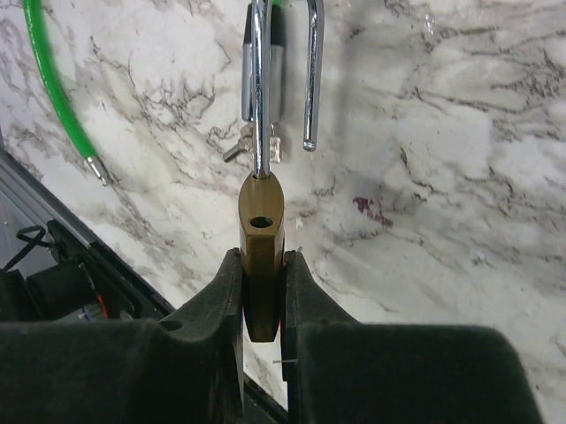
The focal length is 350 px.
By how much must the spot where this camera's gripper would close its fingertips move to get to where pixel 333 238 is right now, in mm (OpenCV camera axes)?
(35, -5, 61)

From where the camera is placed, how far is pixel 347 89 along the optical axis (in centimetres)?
17.5

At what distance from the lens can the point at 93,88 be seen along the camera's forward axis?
0.31m

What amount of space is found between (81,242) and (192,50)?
1.080 ft

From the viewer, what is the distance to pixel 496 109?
0.14 meters

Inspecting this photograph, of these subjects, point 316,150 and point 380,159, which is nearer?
point 380,159

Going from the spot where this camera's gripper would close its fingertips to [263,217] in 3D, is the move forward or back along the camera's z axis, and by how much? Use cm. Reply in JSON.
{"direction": "back", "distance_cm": 3.3}

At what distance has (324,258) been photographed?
21.9 cm

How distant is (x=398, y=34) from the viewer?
0.15 metres

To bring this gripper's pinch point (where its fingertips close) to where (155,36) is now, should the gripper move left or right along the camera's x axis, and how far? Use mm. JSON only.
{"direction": "left", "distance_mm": 86}

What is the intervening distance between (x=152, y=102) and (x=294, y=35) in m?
0.14

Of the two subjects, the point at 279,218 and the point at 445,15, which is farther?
the point at 445,15

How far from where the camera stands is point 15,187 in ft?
1.73

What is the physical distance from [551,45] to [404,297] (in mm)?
132

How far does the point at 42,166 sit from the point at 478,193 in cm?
49.3

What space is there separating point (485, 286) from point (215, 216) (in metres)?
0.18

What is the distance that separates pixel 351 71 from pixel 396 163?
5.1 cm

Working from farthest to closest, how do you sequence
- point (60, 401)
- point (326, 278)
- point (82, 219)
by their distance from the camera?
point (82, 219) → point (326, 278) → point (60, 401)

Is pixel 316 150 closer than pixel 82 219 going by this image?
Yes

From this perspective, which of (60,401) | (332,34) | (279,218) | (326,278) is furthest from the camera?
(326,278)

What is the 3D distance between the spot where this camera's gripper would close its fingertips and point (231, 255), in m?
0.02

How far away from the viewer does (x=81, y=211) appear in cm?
41.4

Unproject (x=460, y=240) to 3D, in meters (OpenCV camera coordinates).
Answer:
(0.084, 0.013, 0.167)

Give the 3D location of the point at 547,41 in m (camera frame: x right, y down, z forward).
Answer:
(0.096, -0.063, 0.125)

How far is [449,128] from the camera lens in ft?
0.50

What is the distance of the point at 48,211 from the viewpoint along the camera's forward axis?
0.48 m

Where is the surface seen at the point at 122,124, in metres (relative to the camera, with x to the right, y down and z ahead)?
(-0.143, -0.079, 0.302)
